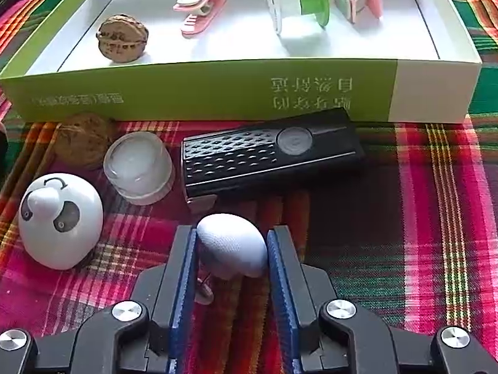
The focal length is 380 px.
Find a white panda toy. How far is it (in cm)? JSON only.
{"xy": [60, 220], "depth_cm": 13.8}
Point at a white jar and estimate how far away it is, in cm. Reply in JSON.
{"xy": [139, 166], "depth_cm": 14.9}
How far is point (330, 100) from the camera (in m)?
0.155
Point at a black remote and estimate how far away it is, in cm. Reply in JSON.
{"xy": [271, 152], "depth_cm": 13.5}
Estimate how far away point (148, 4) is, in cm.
27.5
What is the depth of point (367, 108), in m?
0.154
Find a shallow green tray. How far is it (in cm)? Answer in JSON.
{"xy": [207, 97], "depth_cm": 16.7}
